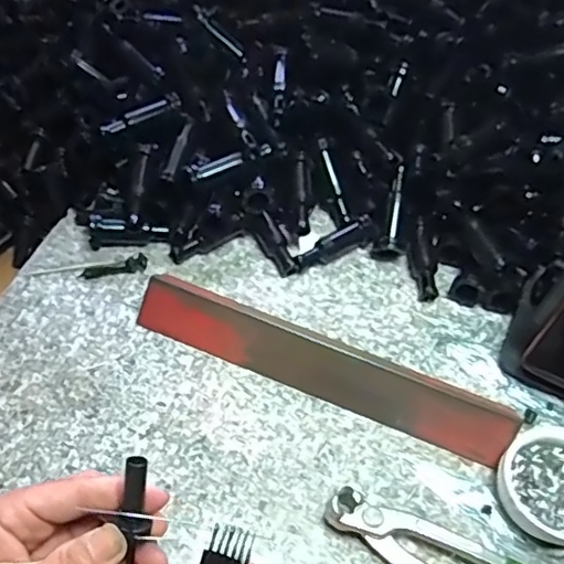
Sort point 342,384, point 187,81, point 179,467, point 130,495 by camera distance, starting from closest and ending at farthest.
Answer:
point 130,495
point 179,467
point 342,384
point 187,81

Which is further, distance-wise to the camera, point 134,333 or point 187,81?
point 187,81

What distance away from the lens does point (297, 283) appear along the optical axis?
0.498m

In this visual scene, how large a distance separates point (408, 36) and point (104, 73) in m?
0.240

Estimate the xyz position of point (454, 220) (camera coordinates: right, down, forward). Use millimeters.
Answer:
(127, -41, 527)

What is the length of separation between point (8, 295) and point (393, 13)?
372 millimetres

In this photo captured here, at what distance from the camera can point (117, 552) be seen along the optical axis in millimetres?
252

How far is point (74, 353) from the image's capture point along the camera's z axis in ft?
1.394

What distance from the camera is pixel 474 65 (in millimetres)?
553

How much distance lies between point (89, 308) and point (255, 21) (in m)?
0.275

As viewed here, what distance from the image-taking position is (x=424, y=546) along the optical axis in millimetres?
375

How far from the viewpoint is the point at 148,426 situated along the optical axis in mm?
398

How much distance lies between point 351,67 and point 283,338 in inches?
9.20

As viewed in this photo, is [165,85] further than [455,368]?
Yes

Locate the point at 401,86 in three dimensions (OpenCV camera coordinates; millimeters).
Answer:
(88, -145, 553)

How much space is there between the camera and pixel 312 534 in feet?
1.212

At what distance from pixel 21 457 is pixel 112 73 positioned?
1.066 ft

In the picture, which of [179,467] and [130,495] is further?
[179,467]

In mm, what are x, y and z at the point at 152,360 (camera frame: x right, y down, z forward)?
(-91, 56, 432)

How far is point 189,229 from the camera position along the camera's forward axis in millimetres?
492

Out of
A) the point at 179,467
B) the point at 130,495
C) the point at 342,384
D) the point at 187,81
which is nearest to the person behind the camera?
the point at 130,495

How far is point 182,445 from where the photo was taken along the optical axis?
393 millimetres

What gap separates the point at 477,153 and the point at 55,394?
0.347 m
